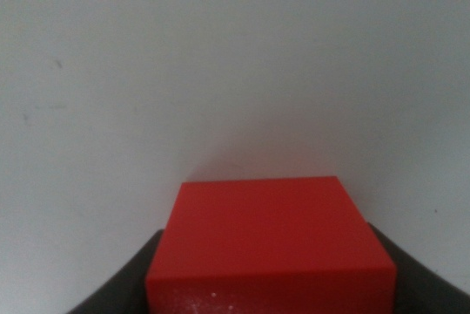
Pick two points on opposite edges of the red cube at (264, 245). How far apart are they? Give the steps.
Actual size ≈ 5.4 cm
Endpoints: (158, 245), (380, 245)
Apparent size = 380 - 158 = 222 px
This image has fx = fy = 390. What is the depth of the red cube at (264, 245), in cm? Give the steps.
Distance from the camera = focal length · actual size / apparent size = 390 · 5.4 / 222 = 9.5 cm
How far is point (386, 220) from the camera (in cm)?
13.3
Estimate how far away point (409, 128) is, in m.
0.125
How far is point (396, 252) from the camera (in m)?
0.096
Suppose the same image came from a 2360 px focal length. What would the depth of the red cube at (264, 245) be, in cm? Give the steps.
Distance from the camera = focal length · actual size / apparent size = 2360 · 5.4 / 222 = 57.4 cm
